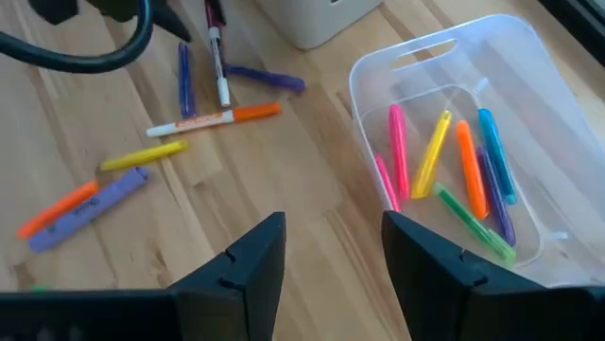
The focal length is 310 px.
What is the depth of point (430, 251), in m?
0.073
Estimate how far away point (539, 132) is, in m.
0.280
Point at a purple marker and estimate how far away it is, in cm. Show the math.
Location: (101, 202)
Endpoints: (32, 248), (147, 170)
Size in the image = √((147 − 32)² + (248 − 170)²) = 139 px
True size ≈ 12.4 cm
Distance from the camera = focal length × true size ÷ size in the image = 310 × 12.4 ÷ 139 = 27.7 cm
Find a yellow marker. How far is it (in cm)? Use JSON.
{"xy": [425, 175], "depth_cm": 27.2}
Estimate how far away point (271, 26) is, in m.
0.330
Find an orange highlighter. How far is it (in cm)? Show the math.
Location: (475, 189)
Endpoints: (460, 122), (482, 218)
Size in the image = √((482 − 460)² + (218 − 122)²) = 98 px
True size ≈ 8.7 cm
Distance from the camera = focal length × true size ÷ size in the image = 310 × 8.7 ÷ 98 = 27.5 cm
